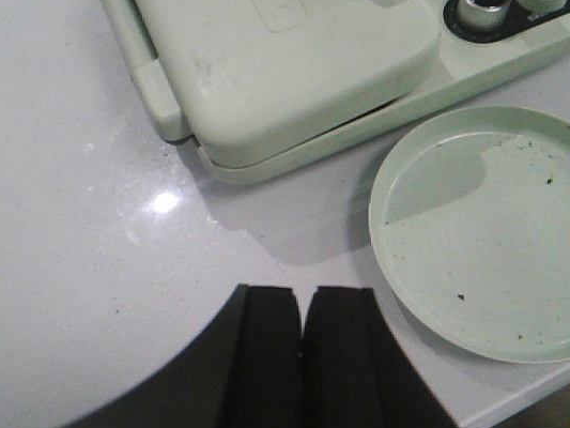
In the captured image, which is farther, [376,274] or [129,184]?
[129,184]

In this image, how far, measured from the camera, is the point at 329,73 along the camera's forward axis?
31.0 centimetres

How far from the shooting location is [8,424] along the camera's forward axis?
34.2 centimetres

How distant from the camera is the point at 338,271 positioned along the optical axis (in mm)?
365

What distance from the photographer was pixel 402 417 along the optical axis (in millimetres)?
75

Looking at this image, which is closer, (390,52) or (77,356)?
(390,52)

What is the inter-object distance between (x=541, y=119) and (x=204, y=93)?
24.3 cm

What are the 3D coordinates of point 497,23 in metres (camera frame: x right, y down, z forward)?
(0.145, -0.130, 0.352)

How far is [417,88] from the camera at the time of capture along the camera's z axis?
34.9 centimetres

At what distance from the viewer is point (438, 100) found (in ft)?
1.189

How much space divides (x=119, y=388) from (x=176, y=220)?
0.391 ft

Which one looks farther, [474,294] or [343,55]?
[474,294]

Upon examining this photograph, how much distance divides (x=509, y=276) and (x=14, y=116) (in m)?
0.402

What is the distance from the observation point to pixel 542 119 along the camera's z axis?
1.236 ft

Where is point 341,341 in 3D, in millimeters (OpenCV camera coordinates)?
(10, 23, 93)

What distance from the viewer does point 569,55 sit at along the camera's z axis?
420mm

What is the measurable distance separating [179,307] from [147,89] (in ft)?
0.481

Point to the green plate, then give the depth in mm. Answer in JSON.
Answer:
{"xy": [508, 230], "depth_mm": 360}
